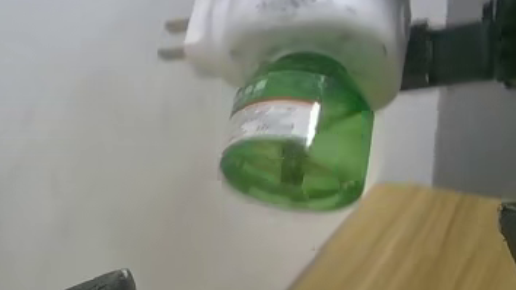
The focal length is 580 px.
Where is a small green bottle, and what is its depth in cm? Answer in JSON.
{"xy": [302, 121], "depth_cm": 13.4}
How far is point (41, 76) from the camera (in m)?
0.238
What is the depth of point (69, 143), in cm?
25.9
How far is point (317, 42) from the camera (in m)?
0.145
